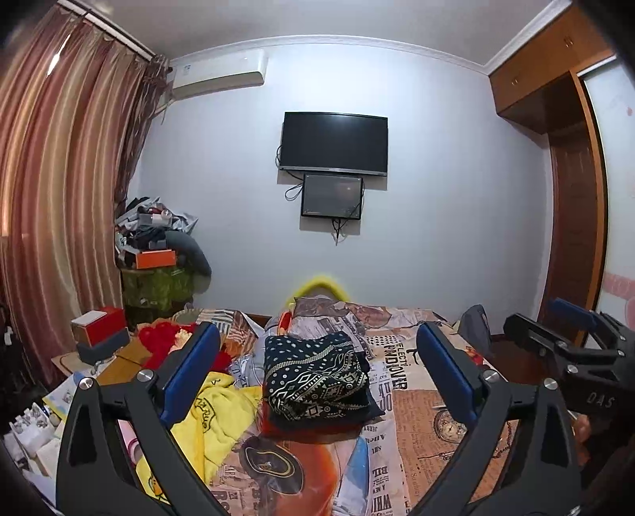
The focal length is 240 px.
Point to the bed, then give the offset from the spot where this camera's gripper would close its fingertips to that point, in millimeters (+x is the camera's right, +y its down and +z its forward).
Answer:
(421, 401), offset (248, 315, 338)

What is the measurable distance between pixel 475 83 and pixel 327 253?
199.9 cm

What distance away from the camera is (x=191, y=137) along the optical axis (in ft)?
5.291

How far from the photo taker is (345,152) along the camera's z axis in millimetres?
1508

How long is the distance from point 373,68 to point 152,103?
6.163ft

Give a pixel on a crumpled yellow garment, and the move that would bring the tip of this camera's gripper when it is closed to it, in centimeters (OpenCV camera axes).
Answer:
(222, 413), offset (-19.8, 29.4, 26.9)

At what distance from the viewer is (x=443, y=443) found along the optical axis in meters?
0.321

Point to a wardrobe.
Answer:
(576, 206)

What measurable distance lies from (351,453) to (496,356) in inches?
70.89

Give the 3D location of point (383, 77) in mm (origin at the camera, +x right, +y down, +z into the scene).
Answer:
(505, -1362, 1449)

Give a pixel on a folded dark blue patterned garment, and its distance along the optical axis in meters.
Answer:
[318,375], 0.406 meters

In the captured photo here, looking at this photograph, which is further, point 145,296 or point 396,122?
point 396,122

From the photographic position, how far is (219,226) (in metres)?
1.699

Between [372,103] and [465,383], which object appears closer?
[465,383]

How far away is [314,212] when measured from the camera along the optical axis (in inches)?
61.83

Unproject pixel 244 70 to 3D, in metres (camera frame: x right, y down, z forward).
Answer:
(-0.551, -1.388, 1.375)

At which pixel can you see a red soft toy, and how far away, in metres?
(167, 343), 0.553 metres

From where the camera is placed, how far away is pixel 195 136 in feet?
5.280

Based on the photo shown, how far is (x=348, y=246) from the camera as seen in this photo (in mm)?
1661

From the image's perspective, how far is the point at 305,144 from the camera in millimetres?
1515

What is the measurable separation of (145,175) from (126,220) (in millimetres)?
545

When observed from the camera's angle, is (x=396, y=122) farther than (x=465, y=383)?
Yes
